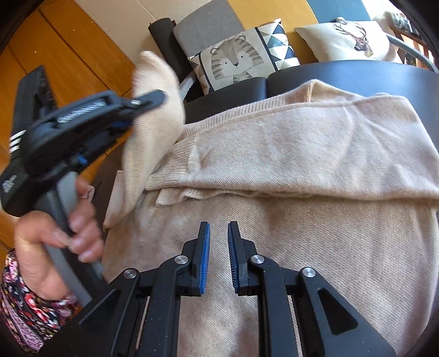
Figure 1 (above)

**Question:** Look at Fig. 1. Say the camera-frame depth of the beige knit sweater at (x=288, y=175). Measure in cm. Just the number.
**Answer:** 13.5

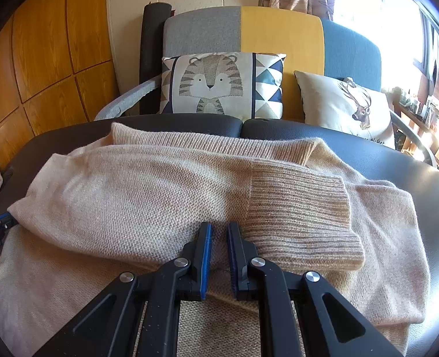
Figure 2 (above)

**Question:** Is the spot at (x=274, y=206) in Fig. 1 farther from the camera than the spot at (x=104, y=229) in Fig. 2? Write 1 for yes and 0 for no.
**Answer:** 1

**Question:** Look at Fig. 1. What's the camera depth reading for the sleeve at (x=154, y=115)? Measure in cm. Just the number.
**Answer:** 15.4

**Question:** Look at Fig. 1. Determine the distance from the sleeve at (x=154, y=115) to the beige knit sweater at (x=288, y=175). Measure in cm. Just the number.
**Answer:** 14.1

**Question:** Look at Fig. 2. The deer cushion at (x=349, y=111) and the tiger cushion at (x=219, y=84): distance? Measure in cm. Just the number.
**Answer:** 50.3

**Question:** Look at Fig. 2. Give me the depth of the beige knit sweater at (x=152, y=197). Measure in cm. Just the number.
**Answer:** 12.2

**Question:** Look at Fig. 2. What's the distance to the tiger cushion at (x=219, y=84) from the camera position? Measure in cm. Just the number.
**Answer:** 59.7

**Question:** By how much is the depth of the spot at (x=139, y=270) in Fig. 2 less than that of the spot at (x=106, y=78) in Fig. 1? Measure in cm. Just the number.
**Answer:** 72.4

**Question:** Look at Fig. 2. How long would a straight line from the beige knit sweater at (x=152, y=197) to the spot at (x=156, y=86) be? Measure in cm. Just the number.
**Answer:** 75.1

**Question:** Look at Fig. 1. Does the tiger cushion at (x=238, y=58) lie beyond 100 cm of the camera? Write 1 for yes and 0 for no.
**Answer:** 0

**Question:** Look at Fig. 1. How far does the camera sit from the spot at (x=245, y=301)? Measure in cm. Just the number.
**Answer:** 11.1

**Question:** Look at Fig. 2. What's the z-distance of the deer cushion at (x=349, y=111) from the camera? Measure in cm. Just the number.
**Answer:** 50.0

